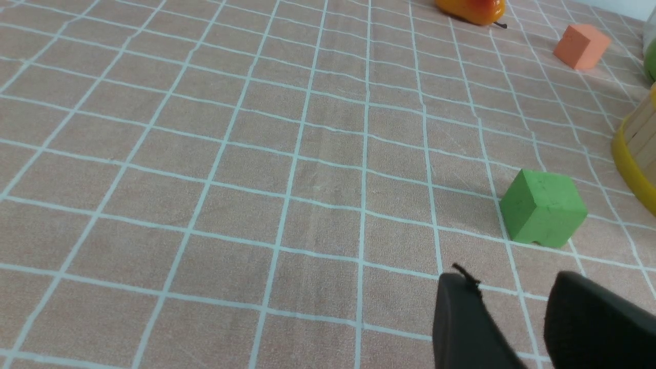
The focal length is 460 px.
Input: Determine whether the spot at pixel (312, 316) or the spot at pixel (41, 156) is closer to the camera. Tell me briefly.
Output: The spot at pixel (312, 316) is nearer.
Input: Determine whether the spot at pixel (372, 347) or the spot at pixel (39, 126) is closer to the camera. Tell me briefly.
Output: The spot at pixel (372, 347) is nearer.
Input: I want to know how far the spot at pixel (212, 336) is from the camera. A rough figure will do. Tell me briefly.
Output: It's about 21 centimetres away.
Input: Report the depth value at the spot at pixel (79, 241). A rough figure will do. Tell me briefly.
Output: It's about 23 centimetres away.
